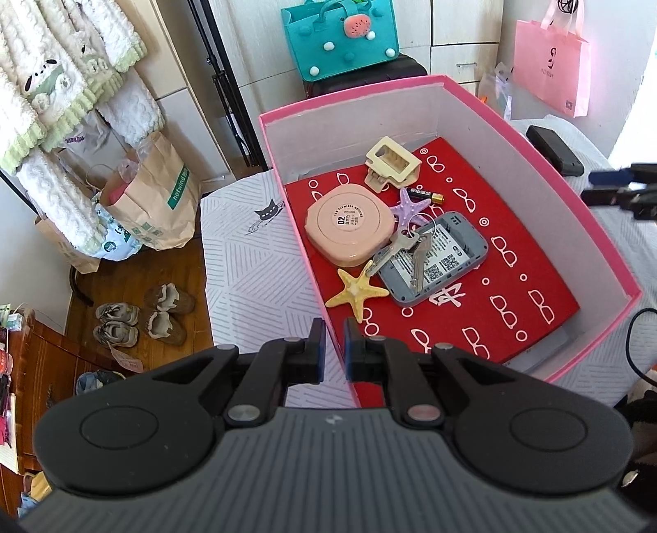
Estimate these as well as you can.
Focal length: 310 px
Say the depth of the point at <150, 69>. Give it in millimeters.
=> 766
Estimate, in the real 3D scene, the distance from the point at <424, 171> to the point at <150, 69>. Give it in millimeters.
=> 998
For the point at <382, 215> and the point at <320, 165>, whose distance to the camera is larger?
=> point at <320, 165>
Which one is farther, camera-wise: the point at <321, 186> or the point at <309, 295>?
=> point at <321, 186>
